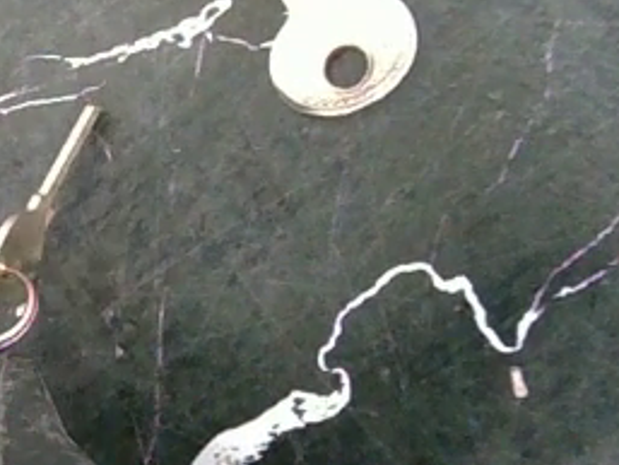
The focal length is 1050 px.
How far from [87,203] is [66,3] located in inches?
1.31

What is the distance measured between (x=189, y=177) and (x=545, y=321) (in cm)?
5.2

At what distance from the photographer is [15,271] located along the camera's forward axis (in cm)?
15.7

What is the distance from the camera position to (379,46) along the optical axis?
14.9 centimetres

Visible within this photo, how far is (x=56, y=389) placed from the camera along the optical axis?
6.13 inches

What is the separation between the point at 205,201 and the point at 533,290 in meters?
0.045

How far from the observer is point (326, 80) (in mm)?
150

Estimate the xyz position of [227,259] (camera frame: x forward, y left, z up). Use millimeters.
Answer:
(151, 12, -4)

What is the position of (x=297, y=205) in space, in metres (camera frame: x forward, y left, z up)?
(0.150, 0.002, 0.004)

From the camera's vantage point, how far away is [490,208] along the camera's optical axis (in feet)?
0.468

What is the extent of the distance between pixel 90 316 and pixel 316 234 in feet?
0.119

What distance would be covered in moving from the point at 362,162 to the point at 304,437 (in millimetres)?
38

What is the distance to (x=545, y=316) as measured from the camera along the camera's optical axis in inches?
5.48

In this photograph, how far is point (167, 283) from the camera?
6.03 inches

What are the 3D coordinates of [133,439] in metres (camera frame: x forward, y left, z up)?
(0.151, 0.026, -0.030)

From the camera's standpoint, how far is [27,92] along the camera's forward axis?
0.539 ft

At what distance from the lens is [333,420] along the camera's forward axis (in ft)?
0.473

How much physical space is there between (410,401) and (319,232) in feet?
0.083
